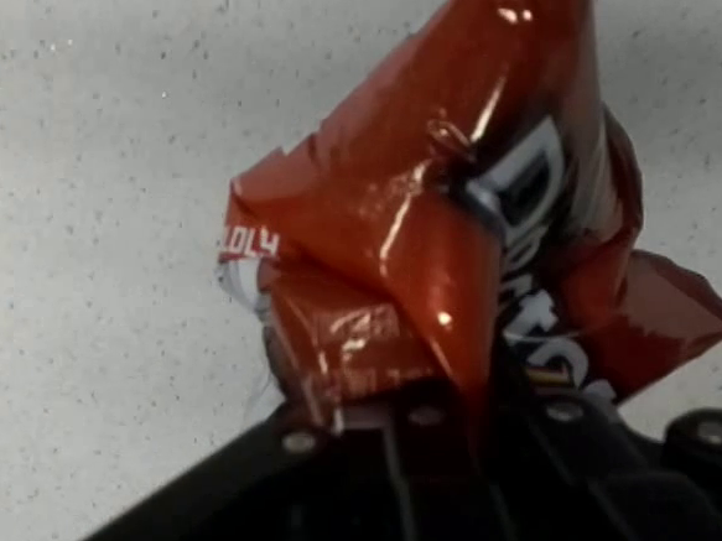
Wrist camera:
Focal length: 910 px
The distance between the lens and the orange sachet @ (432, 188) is 136 millimeters.
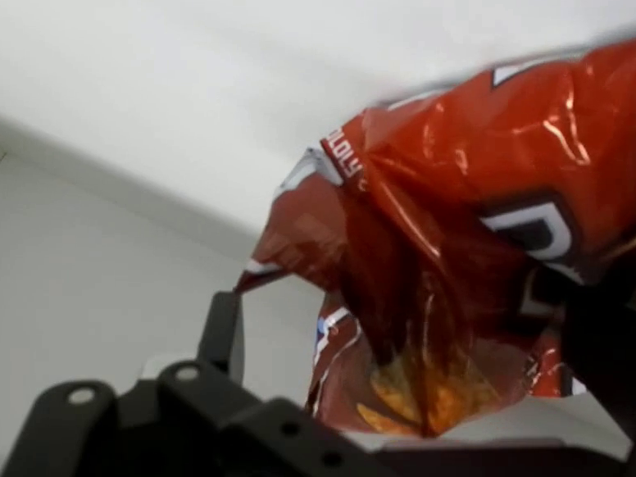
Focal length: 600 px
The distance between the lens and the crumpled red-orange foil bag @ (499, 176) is 135 millimeters.
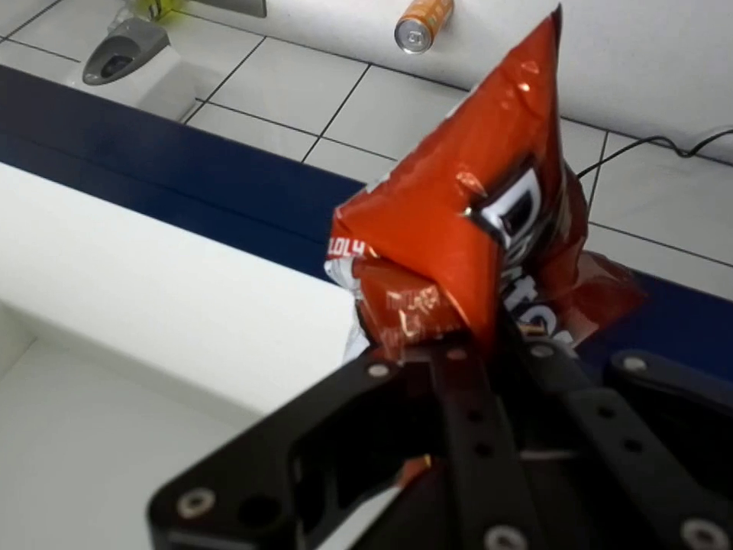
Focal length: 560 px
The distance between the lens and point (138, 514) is 511 millimeters.
